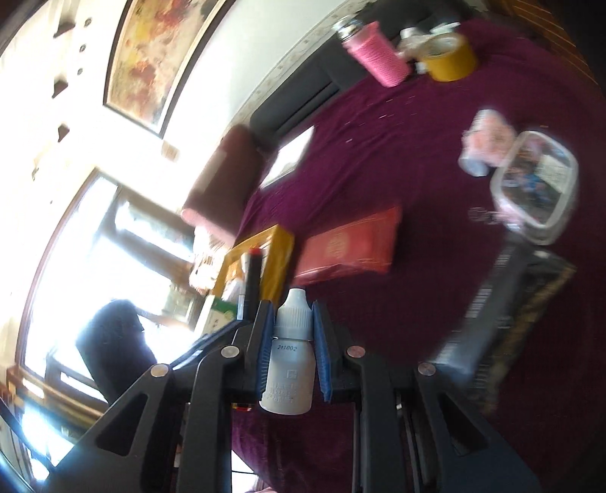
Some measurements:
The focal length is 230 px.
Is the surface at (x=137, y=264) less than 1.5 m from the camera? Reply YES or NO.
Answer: NO
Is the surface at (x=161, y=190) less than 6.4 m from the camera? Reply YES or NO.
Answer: YES
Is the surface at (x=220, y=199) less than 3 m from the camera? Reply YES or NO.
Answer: YES
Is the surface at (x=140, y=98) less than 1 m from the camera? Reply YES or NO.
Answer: NO
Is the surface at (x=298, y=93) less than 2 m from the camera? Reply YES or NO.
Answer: YES
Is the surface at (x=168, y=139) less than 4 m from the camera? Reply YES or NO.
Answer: YES
